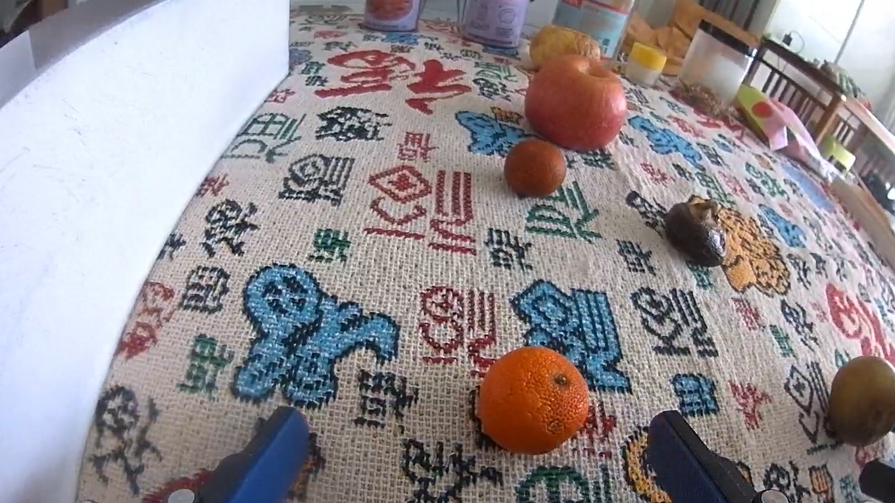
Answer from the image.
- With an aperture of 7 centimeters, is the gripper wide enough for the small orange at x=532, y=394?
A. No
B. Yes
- B
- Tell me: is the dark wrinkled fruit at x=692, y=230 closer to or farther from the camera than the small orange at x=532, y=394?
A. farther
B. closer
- A
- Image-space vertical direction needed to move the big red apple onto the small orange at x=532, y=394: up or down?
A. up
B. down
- B
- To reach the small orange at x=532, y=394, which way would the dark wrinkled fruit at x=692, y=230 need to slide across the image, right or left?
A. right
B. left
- B
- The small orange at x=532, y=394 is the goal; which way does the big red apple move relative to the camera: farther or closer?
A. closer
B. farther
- A
